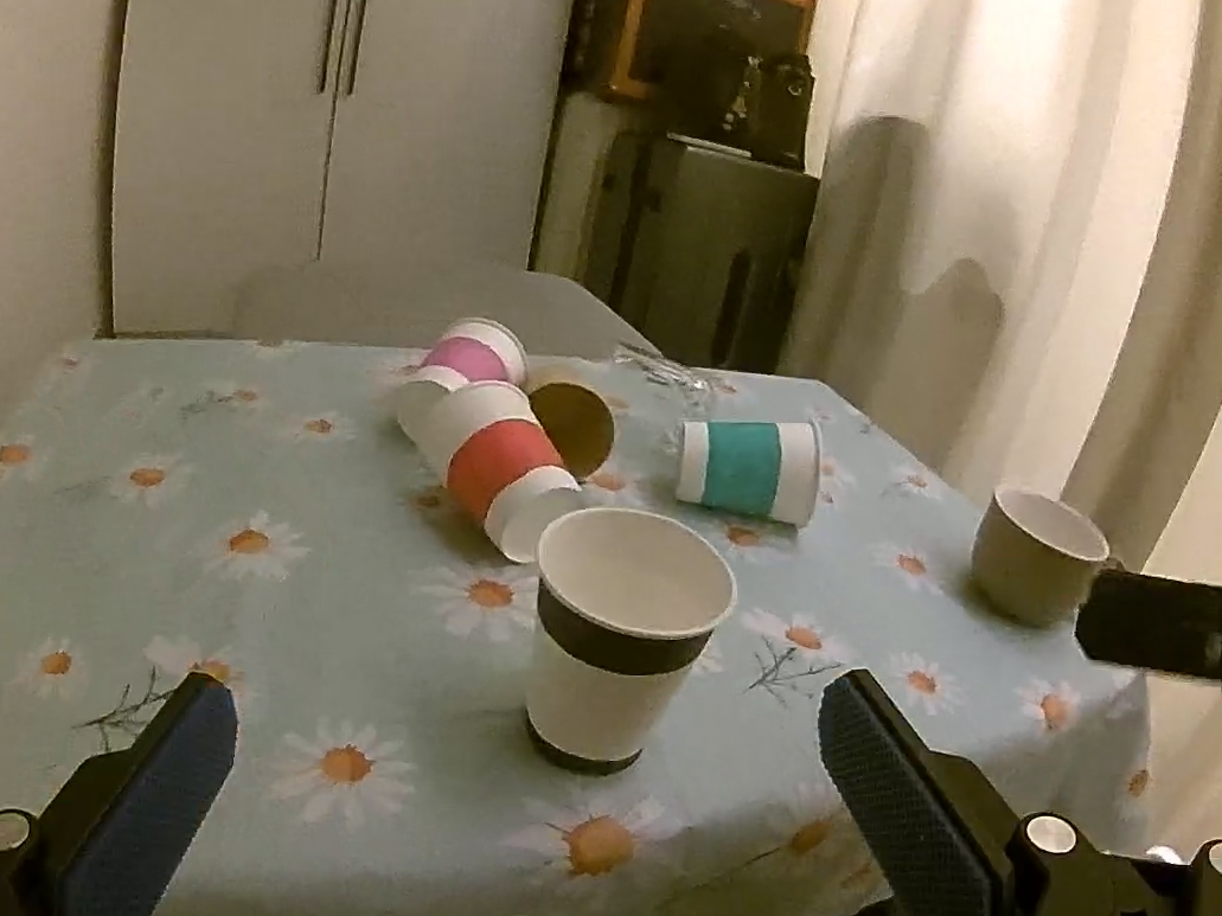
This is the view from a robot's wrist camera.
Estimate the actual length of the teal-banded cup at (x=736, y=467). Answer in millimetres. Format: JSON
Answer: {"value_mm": 93}
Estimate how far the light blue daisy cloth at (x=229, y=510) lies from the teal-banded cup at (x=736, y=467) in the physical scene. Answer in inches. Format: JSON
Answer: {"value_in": 12.3}
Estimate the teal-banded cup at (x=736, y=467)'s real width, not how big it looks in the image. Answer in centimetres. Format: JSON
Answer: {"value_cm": 6.0}
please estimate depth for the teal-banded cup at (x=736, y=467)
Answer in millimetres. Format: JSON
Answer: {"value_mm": 459}
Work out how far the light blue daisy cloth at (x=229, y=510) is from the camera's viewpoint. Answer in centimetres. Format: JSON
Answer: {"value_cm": 39.7}
